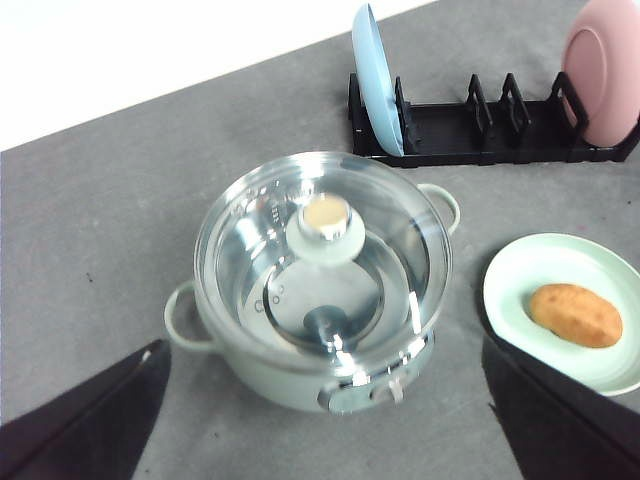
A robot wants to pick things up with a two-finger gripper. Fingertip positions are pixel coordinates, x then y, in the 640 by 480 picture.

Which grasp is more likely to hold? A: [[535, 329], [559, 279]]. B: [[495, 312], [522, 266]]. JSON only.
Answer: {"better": "A", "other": "misses"}

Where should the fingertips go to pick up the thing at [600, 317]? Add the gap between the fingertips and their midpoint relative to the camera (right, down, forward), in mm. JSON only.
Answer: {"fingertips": [[538, 332], [570, 281]], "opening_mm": 84, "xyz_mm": [255, 77, 526]}

